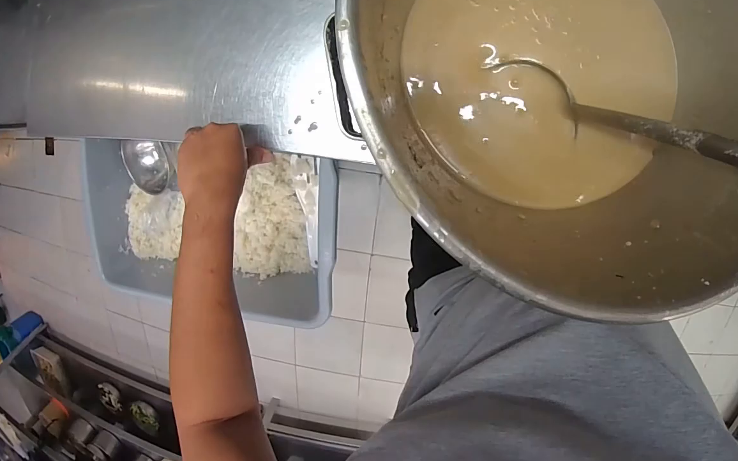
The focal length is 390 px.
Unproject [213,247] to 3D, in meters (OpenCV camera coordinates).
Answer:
(-0.164, 0.016, 0.387)

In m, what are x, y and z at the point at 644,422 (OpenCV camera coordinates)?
(0.182, 0.134, 0.196)

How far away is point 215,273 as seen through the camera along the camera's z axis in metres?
0.384

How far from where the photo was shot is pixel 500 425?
220mm

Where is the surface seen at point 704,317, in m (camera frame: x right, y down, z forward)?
(1.660, 0.442, 1.398)

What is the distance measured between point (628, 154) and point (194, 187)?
505 mm

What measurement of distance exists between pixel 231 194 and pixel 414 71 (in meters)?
0.241

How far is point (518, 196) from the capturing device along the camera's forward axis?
44.4cm

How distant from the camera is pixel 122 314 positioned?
1.903 metres

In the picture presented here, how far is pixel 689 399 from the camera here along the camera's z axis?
0.606ft

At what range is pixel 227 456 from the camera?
28.5 centimetres

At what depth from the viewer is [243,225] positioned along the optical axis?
2.650 ft

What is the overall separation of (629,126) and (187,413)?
0.496 metres

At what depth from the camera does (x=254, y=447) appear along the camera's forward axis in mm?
312

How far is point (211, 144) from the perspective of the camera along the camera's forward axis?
1.386ft

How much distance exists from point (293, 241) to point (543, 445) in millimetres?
691

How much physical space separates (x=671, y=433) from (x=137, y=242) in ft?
3.487
